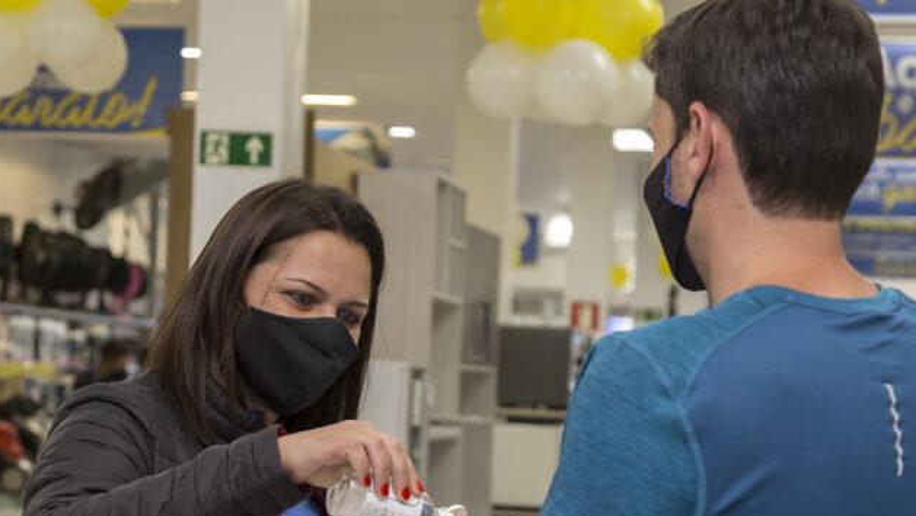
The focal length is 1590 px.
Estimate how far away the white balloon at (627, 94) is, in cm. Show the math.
Edges: (640, 61), (617, 128)
Actual span ~ 35.3 cm
Span in pixels = sqrt((640 - 617)**2 + (128 - 61)**2) = 71 px
Distance = focal length * actual span / span in pixels = 1590 * 35.3 / 71 = 790.5 cm
